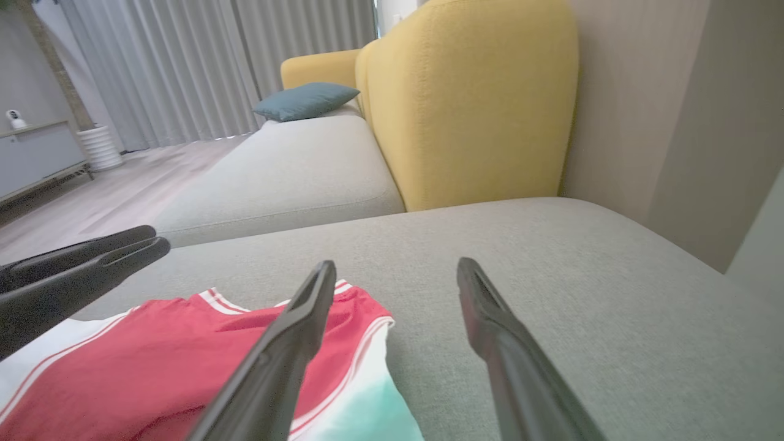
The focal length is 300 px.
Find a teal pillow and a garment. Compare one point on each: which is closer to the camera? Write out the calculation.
Teal pillow: at (301, 103), depth ≈ 157.0 cm
Garment: at (118, 377), depth ≈ 20.3 cm
Depths: 20.3 < 157.0
Answer: garment
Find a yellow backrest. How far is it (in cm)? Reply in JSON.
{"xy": [467, 75], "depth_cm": 48.2}
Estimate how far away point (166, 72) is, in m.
3.110
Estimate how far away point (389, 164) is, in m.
0.845
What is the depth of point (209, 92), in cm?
325.9
